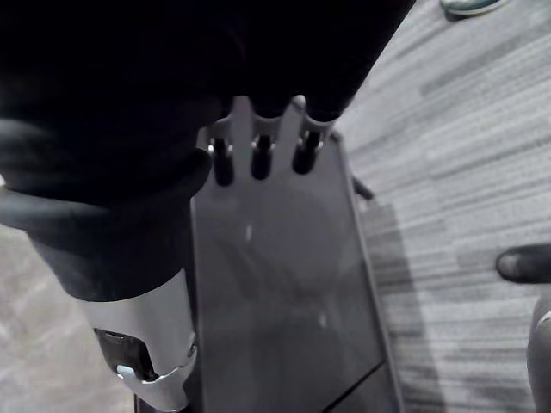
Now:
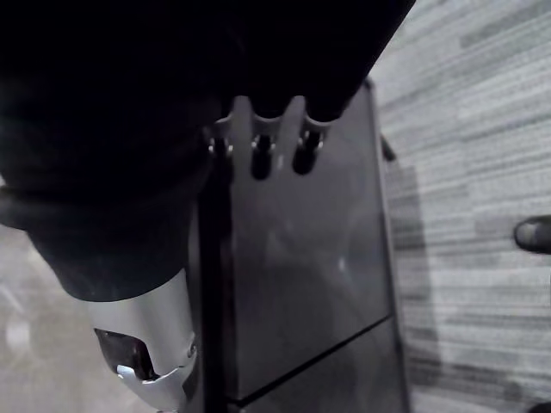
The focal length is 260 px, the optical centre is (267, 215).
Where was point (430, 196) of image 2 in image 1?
[411, 232]
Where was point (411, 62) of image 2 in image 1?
[378, 110]
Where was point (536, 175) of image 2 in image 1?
[507, 208]
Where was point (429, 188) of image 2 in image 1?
[408, 223]
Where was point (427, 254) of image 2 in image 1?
[415, 289]
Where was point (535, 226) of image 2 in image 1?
[515, 257]
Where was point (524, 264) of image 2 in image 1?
[510, 295]
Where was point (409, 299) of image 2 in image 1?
[404, 337]
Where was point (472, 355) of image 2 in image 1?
[474, 394]
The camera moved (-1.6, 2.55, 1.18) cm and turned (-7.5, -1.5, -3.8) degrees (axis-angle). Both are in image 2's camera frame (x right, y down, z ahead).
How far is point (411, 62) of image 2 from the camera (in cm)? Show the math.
Same point in image 1: (378, 110)
Lens distortion: small
Without the rotation = (378, 110) rotated by (7.5, 1.5, 3.8) degrees = (402, 75)
Parallax in y = 75 - 62 = 13 px
Pixels from centre = 75 - 215 = -140 px
Depth = (focal length · move down - pixels from centre · move ahead) / parallax = (260 · 2.55 - (-140) · 1.18) / 13 = (663 - (-165.2)) / 13 = 828.2 / 13 = 63.7 cm
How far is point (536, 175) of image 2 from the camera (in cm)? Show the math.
Same point in image 1: (507, 208)
Lens distortion: small
Without the rotation = (507, 208) rotated by (7.5, 1.5, 3.8) degrees = (523, 190)
Parallax in y = 190 - 175 = 15 px
Pixels from centre = 190 - 215 = -25 px
Depth = (focal length · move down - pixels from centre · move ahead) / parallax = (260 · 2.55 - (-25) · 1.18) / 15 = (663 - (-29.5)) / 15 = 692.5 / 15 = 46.2 cm
